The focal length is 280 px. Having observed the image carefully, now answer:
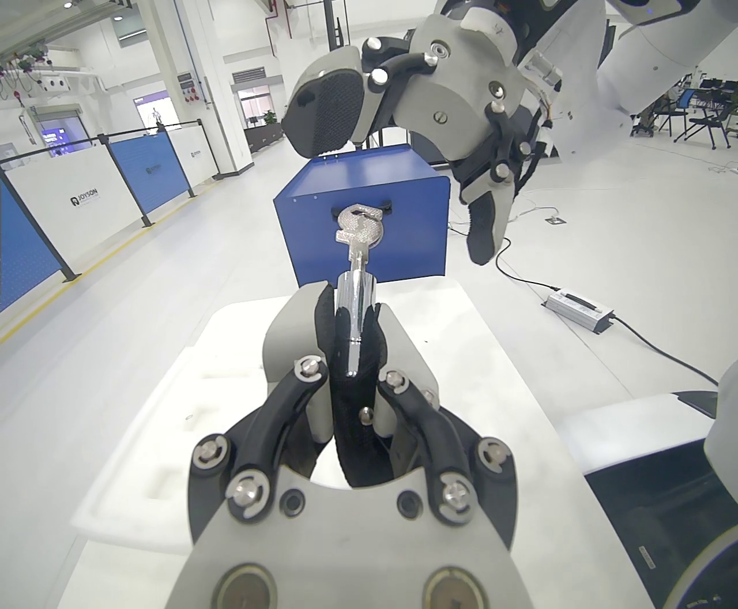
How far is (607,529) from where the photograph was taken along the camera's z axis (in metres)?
0.25

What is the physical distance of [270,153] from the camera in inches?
271.67

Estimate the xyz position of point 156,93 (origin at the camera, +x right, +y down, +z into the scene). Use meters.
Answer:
(-3.866, -4.247, 5.059)

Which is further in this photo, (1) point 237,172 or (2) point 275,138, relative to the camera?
(2) point 275,138

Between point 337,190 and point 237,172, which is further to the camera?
point 237,172

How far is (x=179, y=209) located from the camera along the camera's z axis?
4.29m

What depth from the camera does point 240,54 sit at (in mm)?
5774

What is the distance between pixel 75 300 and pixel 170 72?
14.225ft

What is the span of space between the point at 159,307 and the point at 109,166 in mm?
2693

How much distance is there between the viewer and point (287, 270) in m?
2.12

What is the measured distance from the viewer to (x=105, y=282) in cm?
244.7

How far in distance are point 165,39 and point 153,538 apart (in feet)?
20.79

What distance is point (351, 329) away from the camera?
0.388 ft

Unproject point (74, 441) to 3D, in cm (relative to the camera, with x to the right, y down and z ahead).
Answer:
(-123.7, 58.4, 112.7)

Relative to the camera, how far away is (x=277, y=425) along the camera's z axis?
7.9 cm

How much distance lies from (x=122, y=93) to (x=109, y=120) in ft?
1.99

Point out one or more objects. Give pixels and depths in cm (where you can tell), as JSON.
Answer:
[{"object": "blue box", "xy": [323, 230], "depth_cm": 67.0}, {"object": "lock", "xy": [354, 323], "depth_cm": 12.0}, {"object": "key", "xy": [360, 228]}]

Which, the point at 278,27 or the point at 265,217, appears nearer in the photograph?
the point at 265,217
